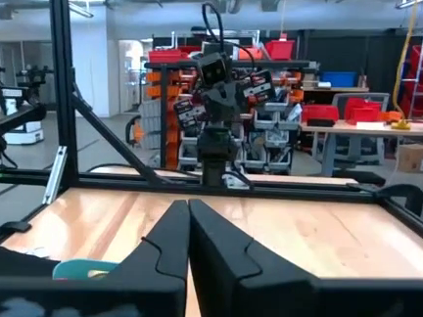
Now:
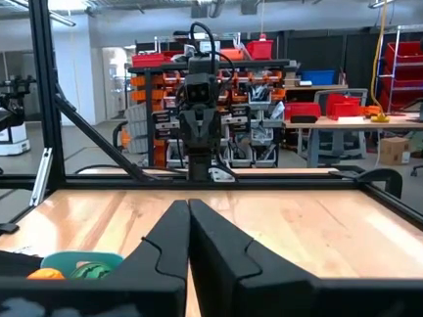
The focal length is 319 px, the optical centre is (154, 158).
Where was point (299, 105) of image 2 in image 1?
[316, 107]
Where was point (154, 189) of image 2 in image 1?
[166, 192]
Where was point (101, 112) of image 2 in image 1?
[115, 104]
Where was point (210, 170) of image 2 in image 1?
[223, 176]
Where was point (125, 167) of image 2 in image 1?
[138, 168]
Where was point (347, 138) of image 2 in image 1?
[364, 143]
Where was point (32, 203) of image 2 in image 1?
[45, 200]
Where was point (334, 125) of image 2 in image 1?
[352, 130]
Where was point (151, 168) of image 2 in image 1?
[163, 169]
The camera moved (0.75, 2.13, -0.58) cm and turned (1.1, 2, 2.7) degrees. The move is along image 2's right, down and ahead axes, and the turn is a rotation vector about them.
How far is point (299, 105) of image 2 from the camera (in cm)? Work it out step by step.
Match in image 1: (316, 107)
Lens distortion: small
With the camera's turn undone = (316, 107) rotated by (-1.1, -2, -2.7) degrees = (299, 107)
Disparity in y = 107 - 105 = 2 px, too small to triangulate
Depth ≈ 235.3 cm
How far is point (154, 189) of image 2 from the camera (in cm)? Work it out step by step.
Match in image 1: (166, 192)
Lens distortion: small
With the camera's turn undone = (166, 192) rotated by (-1.1, -2, -2.7) degrees = (157, 198)
Disparity in y = 198 - 189 = 9 px, too small to triangulate
Depth ≈ 77.1 cm
